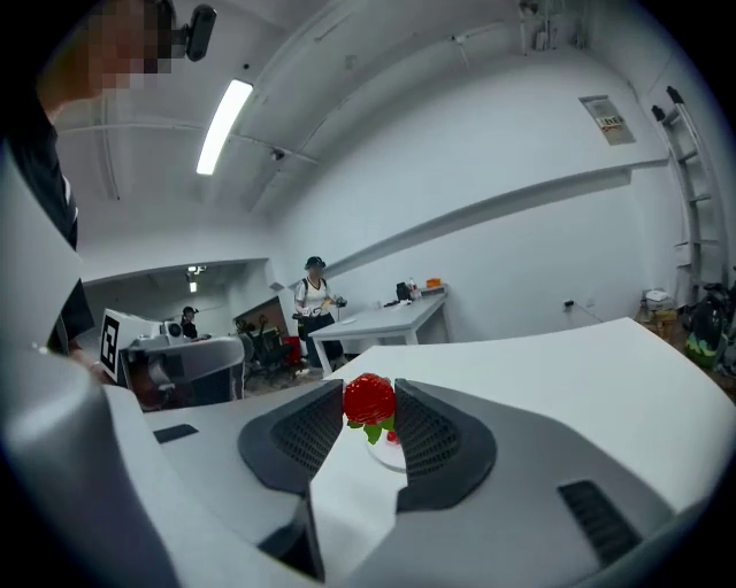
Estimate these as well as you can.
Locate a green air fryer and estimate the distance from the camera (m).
no green air fryer visible

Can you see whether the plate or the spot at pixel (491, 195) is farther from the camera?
the spot at pixel (491, 195)

